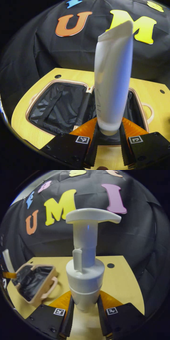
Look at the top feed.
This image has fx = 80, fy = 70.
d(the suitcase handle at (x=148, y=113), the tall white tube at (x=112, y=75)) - 36.7 centimeters
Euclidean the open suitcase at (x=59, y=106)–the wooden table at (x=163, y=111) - 52.4 centimeters
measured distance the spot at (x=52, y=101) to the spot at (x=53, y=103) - 1.2 centimeters
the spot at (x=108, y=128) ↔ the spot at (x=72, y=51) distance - 59.4 centimeters
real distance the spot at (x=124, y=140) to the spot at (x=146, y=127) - 18.4 centimeters
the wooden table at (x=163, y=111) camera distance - 22.0 centimeters
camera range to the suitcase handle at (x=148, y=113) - 24.1 centimeters
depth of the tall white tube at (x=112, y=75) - 5.7 centimeters
